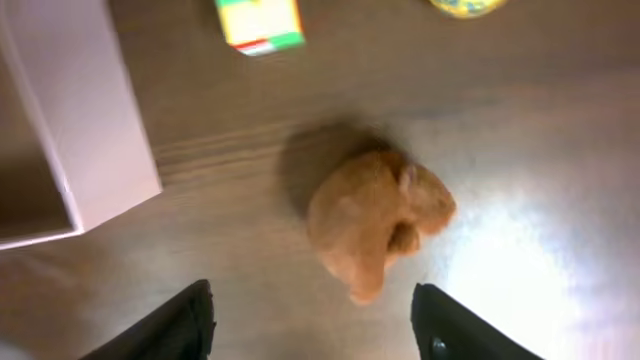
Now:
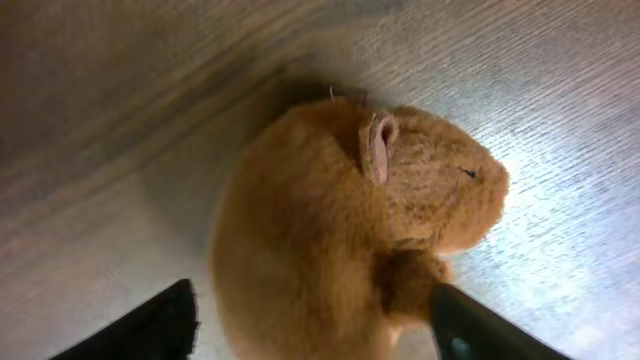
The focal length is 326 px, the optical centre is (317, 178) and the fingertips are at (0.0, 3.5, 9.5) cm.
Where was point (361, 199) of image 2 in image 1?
[394, 195]
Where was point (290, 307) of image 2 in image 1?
[357, 228]
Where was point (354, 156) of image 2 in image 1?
[396, 177]
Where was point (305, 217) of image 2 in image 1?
[368, 197]
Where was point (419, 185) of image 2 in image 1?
[418, 200]
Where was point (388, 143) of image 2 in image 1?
[411, 178]
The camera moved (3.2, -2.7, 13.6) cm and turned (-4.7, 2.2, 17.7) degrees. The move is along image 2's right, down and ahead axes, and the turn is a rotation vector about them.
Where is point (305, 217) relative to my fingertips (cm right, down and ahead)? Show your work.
Match in image 1: (368, 197)
Lens distortion: small
Corrected for the turn = (368, 197) rotated by (4.7, -2.2, -17.7) degrees = (355, 156)
Shift in y = 156 - 217 = -61 px
Pixels from centre = 156 - 178 = -22 px
Depth = (focal length × move down - pixels from centre × move ahead) / shift = (326 × (-2.7) - (-22) × 13.6) / (-61) = (-880.2 - (-299.2)) / (-61) = -581 / (-61) = 9.5 cm
Right of the camera = (x - centre x) × depth / focal length = (305 - 317) × 9.5 / 326 = -0.3 cm
Down from the camera = (y - centre y) × depth / focal length = (217 - 178) × 9.5 / 326 = 1.1 cm
Offset = (right, down, depth) - fingertips = (-0.3, 1.1, 9.5) - (0.0, 3.5, 9.5) = (-0.3, -2.4, 0.0) cm
Between the fingers? no
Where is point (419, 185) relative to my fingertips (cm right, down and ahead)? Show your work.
Match in image 1: (418, 200)
Lens distortion: small
Corrected for the turn = (418, 200) rotated by (4.7, -2.2, -17.7) degrees = (403, 144)
Shift in y = 144 - 185 = -41 px
Pixels from centre = 144 - 178 = -34 px
Depth = (focal length × move down - pixels from centre × move ahead) / shift = (326 × (-2.7) - (-34) × 13.6) / (-41) = (-880.2 - (-462.4)) / (-41) = -417.8 / (-41) = 10.2 cm
Right of the camera = (x - centre x) × depth / focal length = (419 - 317) × 10.2 / 326 = 3.2 cm
Down from the camera = (y - centre y) × depth / focal length = (185 - 178) × 10.2 / 326 = 0.2 cm
Offset = (right, down, depth) - fingertips = (3.2, 0.2, 10.2) - (0.0, 3.5, 9.5) = (3.2, -3.3, 0.7) cm
Between the fingers? no
